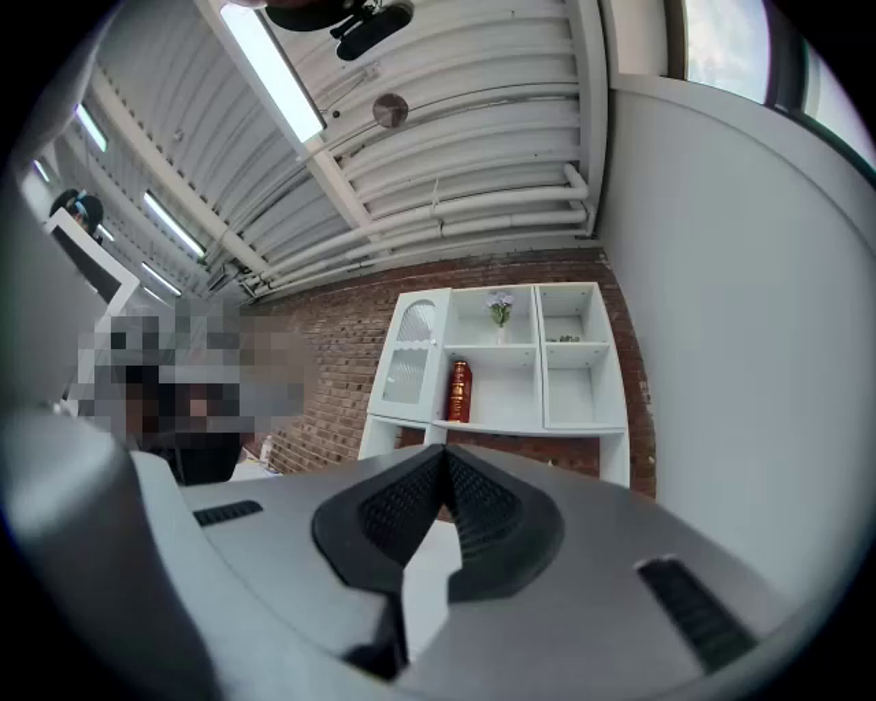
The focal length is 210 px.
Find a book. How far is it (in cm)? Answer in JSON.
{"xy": [459, 389], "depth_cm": 85.0}
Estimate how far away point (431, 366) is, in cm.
83.7
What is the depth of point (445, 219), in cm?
136.0
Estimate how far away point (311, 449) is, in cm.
119.7
